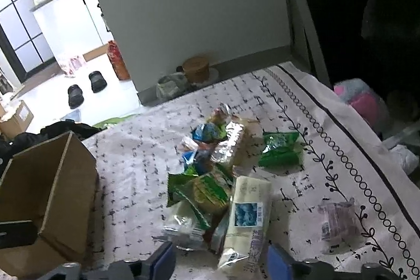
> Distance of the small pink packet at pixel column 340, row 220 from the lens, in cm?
29
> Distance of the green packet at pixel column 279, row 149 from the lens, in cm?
37
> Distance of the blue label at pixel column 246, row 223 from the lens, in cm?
30
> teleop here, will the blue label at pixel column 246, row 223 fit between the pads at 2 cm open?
No.
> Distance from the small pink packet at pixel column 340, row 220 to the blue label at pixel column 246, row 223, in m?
0.10
